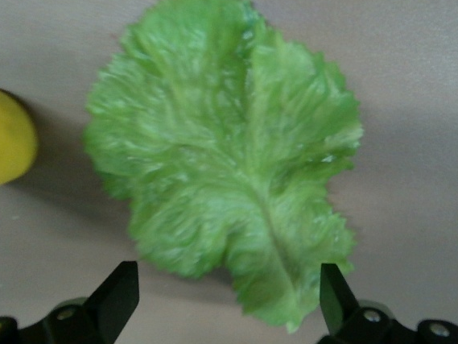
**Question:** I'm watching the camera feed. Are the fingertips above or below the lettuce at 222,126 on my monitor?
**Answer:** below

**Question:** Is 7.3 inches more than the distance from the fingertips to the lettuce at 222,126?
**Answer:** yes

